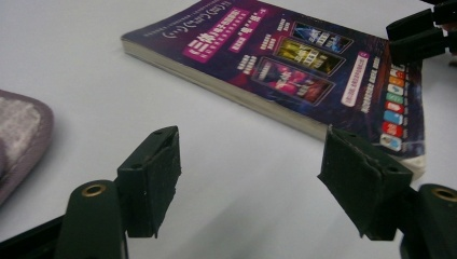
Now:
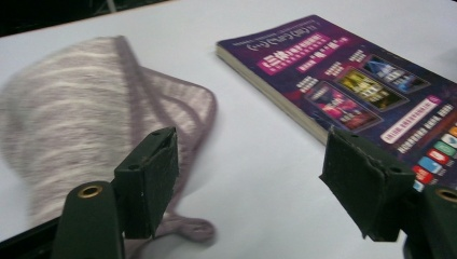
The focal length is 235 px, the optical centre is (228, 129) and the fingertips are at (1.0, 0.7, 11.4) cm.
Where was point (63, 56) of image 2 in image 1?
out of view
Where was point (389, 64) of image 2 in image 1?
[313, 28]
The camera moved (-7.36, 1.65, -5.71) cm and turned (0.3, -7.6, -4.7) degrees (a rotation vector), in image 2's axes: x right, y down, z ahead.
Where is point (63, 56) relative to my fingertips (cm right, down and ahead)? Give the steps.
In image 1: out of view, so can't triangulate
Estimated depth: about 14.7 cm
Right of the camera: about -10.5 cm
Down from the camera: about -4.6 cm
Offset = (right, down, depth) - fingertips = (-10.5, -4.6, 14.7) - (1.0, 0.7, 11.4) = (-11.5, -5.3, 3.3) cm
Between the fingers? no
